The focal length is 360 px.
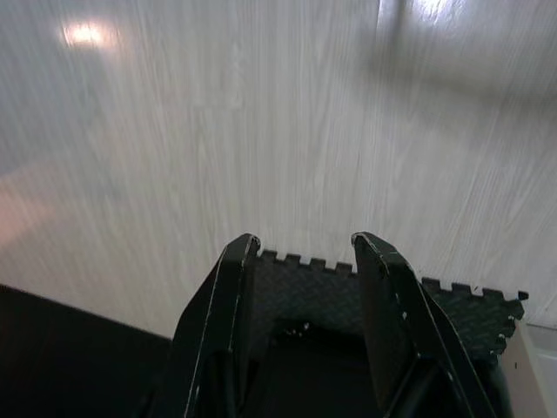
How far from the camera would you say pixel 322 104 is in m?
0.552

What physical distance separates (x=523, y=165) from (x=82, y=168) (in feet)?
2.758

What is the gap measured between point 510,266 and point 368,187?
284 mm

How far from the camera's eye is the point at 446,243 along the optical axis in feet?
2.052

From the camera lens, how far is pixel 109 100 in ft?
2.226

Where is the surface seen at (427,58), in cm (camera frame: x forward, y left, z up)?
(48.1, -19.5, 20.2)

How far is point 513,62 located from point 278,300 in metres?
0.607

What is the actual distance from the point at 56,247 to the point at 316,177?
0.750 metres

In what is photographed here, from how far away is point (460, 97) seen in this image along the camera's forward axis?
494mm

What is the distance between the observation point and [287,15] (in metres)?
0.507

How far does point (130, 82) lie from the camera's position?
2.112ft

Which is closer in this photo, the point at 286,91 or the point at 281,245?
the point at 286,91

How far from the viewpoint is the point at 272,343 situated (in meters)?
0.832

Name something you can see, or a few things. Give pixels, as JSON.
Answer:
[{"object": "black puzzle-edge foam mat", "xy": [452, 305]}]

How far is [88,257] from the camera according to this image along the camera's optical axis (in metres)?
0.925

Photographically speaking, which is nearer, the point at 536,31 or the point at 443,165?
the point at 536,31

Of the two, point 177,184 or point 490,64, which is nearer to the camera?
point 490,64

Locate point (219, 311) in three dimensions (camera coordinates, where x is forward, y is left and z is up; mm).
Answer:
(72, 13, -21)
